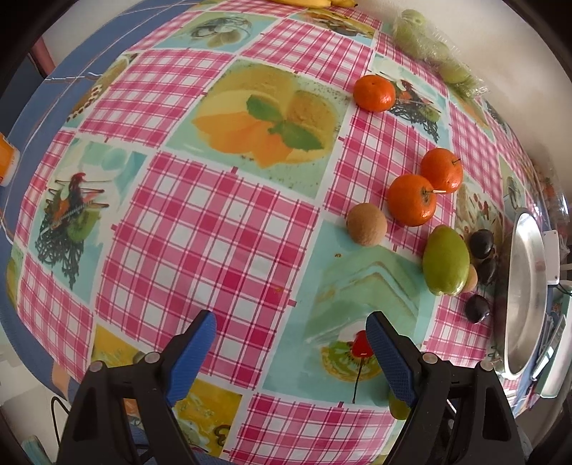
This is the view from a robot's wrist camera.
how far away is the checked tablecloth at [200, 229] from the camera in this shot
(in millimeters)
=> 125 mm
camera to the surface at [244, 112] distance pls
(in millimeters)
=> 138 mm
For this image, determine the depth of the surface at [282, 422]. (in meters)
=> 0.116 m
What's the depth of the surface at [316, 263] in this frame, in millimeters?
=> 135 mm
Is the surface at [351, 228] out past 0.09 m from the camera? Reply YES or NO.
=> YES
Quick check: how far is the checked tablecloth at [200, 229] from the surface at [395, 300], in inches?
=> 5.5 in
